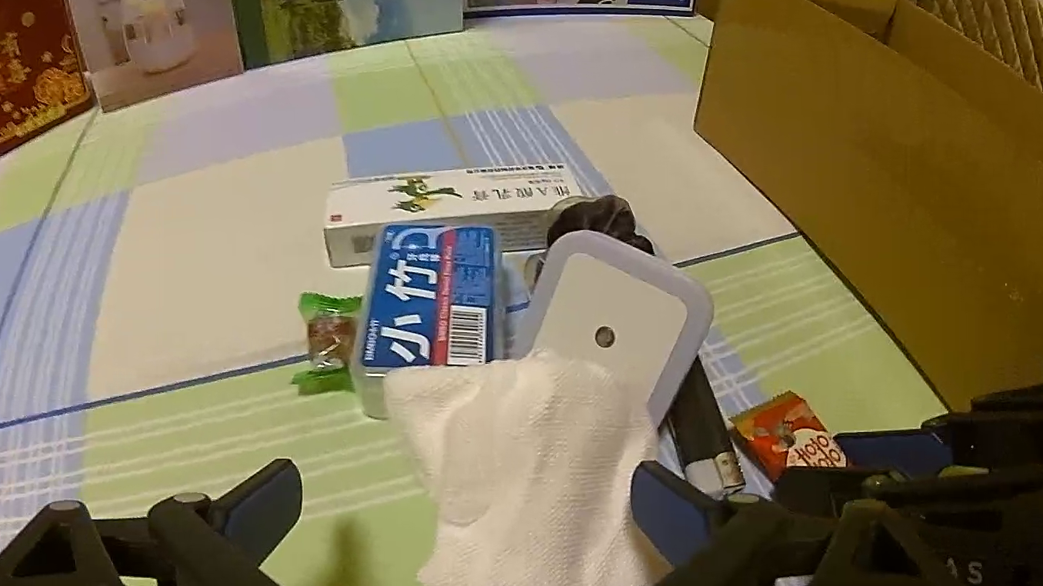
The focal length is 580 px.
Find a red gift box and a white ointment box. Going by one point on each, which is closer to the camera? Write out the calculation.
Red gift box: at (18, 55), depth ≈ 32.6 cm
White ointment box: at (451, 209), depth ≈ 26.4 cm
Comparison: 26.4 < 32.6
Closer: white ointment box
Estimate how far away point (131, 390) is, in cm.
22.5
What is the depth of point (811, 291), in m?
0.271
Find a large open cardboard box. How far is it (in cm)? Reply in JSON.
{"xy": [890, 147], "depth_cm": 21.6}
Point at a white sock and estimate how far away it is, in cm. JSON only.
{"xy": [536, 486], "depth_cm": 15.9}
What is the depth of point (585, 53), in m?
0.457
